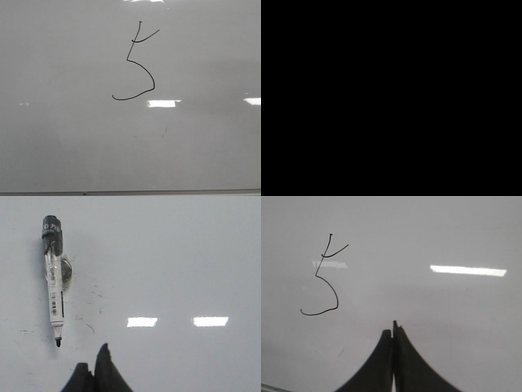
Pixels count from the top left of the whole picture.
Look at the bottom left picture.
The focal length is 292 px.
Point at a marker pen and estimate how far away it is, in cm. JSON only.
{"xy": [54, 288], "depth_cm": 30.3}
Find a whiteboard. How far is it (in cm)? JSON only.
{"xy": [203, 258], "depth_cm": 32.4}
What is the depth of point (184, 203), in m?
0.330
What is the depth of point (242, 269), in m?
0.320
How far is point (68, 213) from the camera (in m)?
0.335
